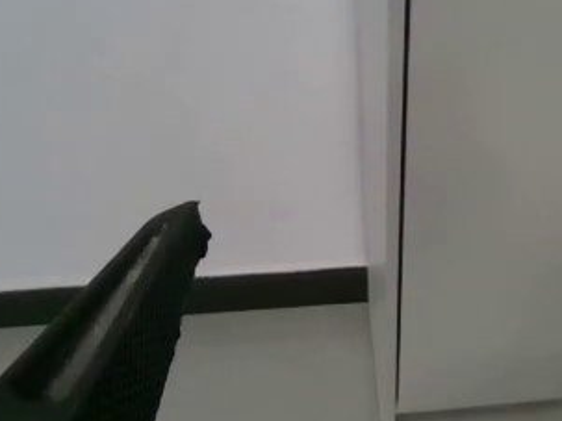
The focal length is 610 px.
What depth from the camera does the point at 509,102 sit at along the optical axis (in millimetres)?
339

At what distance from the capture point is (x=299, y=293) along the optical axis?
798 millimetres

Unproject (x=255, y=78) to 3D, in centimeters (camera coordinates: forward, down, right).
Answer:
(62.0, -13.0, -2.4)

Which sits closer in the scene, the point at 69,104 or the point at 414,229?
the point at 414,229

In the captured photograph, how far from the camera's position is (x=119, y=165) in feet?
2.253

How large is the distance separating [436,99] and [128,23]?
0.357 metres

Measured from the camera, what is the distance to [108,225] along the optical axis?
0.738 metres

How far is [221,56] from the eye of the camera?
60.7 cm

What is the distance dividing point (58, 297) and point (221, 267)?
0.206 metres

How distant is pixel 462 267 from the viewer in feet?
1.400

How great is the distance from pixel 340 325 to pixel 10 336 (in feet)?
1.391

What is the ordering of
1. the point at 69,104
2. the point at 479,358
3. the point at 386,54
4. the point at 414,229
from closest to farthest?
the point at 386,54 → the point at 414,229 → the point at 479,358 → the point at 69,104

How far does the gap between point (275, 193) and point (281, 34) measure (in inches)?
7.43

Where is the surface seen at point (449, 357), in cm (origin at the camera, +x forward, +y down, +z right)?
(50.1, 12.7, 14.5)

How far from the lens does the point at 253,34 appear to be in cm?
59.2

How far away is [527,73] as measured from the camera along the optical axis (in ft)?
1.072

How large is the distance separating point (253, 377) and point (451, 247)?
1.343 ft

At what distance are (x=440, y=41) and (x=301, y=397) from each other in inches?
20.37

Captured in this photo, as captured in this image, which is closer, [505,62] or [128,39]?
[505,62]

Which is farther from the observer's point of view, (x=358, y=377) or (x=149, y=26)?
(x=358, y=377)

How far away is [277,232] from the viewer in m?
0.744

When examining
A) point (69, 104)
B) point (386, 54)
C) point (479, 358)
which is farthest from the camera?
point (69, 104)

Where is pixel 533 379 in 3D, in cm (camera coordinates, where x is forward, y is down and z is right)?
(53.2, 15.9, 23.6)
